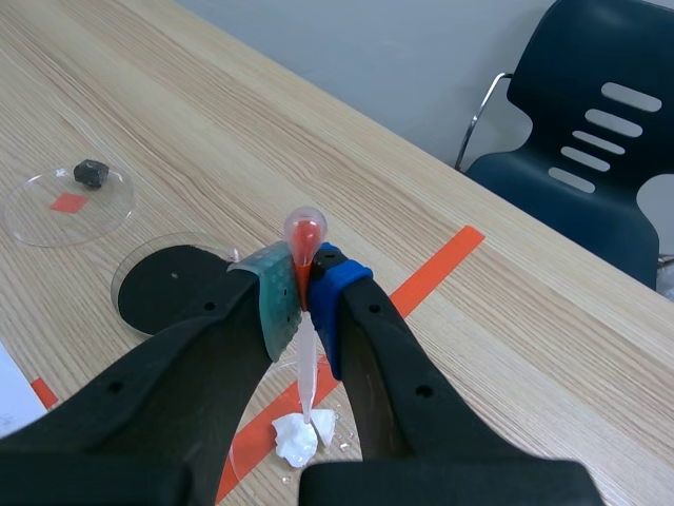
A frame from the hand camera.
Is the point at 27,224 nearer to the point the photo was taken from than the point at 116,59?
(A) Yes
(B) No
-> (A)
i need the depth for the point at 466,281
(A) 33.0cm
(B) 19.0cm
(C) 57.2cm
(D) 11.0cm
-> (A)
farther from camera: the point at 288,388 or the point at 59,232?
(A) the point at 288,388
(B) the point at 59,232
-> (B)
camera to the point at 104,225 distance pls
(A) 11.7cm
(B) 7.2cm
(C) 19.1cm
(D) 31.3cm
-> (D)
